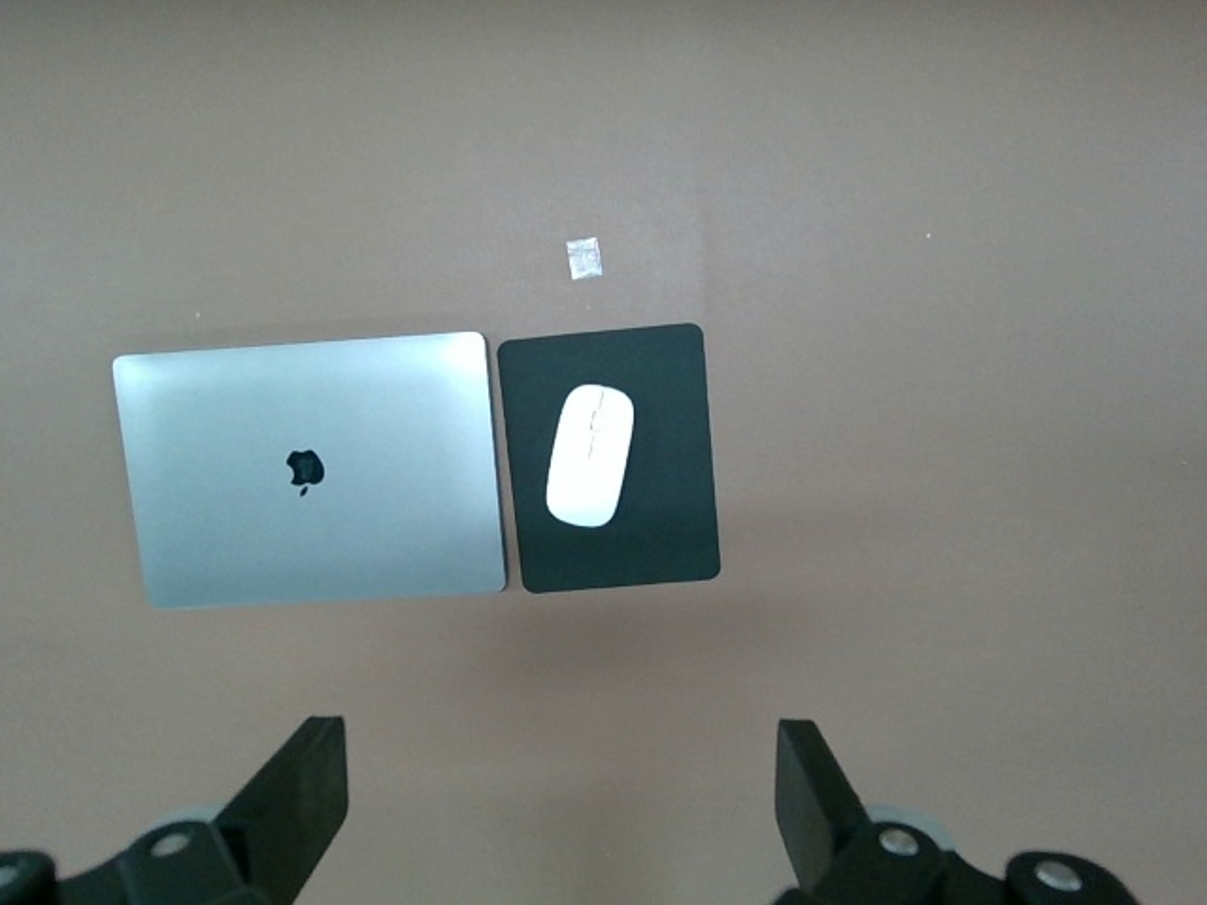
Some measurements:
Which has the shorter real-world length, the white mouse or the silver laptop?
The white mouse
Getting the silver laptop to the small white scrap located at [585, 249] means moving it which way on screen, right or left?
Right
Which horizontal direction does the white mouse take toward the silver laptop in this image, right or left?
Left
